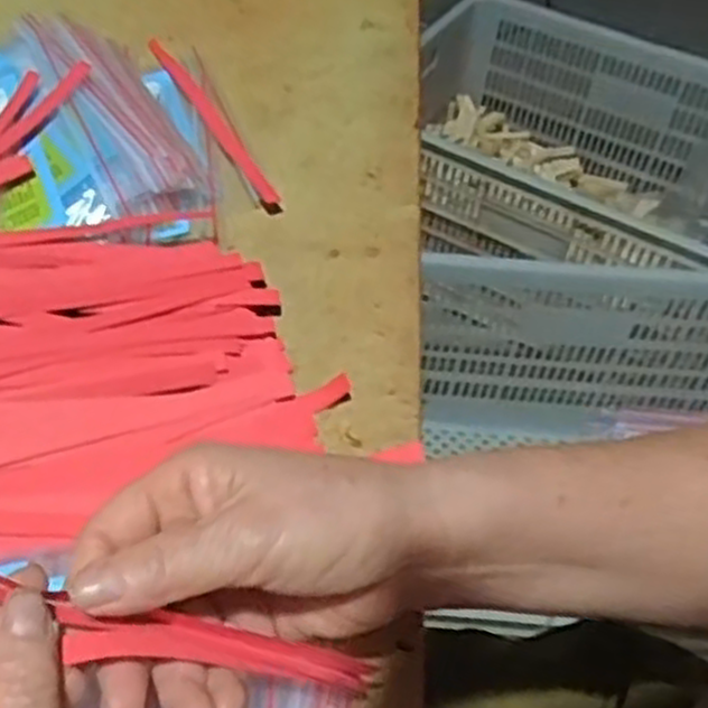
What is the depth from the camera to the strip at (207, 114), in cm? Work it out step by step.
Edges: (154, 39), (279, 211)
Physical size across the line of sight ≈ 13.9 cm
Size in the image = √((279 − 154)² + (211 − 39)²) = 213 px
Focal length ≈ 890 px
Distance from the camera = focal length × physical size ÷ size in the image = 890 × 13.9 ÷ 213 = 58.1 cm
